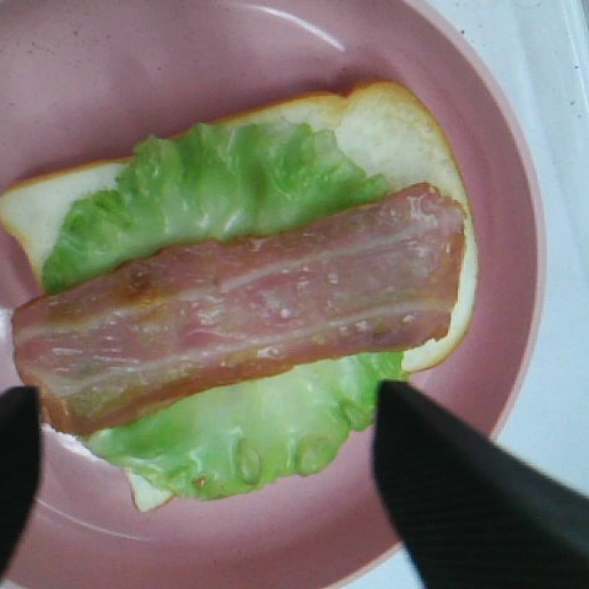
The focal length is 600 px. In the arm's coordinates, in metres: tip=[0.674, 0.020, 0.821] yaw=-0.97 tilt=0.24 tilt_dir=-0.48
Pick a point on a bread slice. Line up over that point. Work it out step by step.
Bread slice: at (387, 131)
Where the gripper would land: (164, 334)
Error right in the image ≈ 0.069 m
Error up in the image ≈ 0.056 m
Image right, in the arm's axes = (cos(yaw), sin(yaw)) = (cos(-0.97), sin(-0.97)) = (0.565, -0.825)
Image up, in the arm's axes = (-sin(yaw), cos(yaw)) = (0.825, 0.565)
Move = error right · image right + error up · image up = 0.069 · (0.565, -0.825) + 0.056 · (0.825, 0.565) = (0.085, -0.025) m
Target = tip + move = (0.674, 0.020) + (0.085, -0.025) = (0.759, -0.005) m
Distance to move = √(0.085² + (-0.025)²) = 0.089 m
Already lined up (within 0.02 m)? 0.089 ≥ 0.02, so no
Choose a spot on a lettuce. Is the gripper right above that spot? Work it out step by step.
Lettuce: at (221, 183)
Where the gripper would land: (164, 334)
Error right in the image ≈ 0.017 m
Error up in the image ≈ 0.041 m
Image right, in the arm's axes = (cos(yaw), sin(yaw)) = (cos(-0.97), sin(-0.97)) = (0.565, -0.825)
Image up, in the arm's axes = (-sin(yaw), cos(yaw)) = (0.825, 0.565)
Move = error right · image right + error up · image up = 0.017 · (0.565, -0.825) + 0.041 · (0.825, 0.565) = (0.043, 0.009) m
Target = tip + move = (0.674, 0.020) + (0.043, 0.009) = (0.717, 0.029) m
Distance to move = √(0.043² + 0.009²) = 0.044 m
Lined up (within 0.02 m)? 0.044 ≥ 0.02, so no
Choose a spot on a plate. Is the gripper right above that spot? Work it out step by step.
Plate: at (27, 88)
Where the gripper would land: (164, 334)
Error right in the image ≈ -0.035 m
Error up in the image ≈ 0.065 m
Image right, in the arm's axes = (cos(yaw), sin(yaw)) = (cos(-0.97), sin(-0.97)) = (0.565, -0.825)
Image up, in the arm's axes = (-sin(yaw), cos(yaw)) = (0.825, 0.565)
Move = error right · image right + error up · image up = -0.035 · (0.565, -0.825) + 0.065 · (0.825, 0.565) = (0.034, 0.066) m
Target = tip + move = (0.674, 0.020) + (0.034, 0.066) = (0.708, 0.086) m
Distance to move = √(0.034² + 0.066²) = 0.074 m
Lined up (within 0.02 m)? 0.074 ≥ 0.02, so no
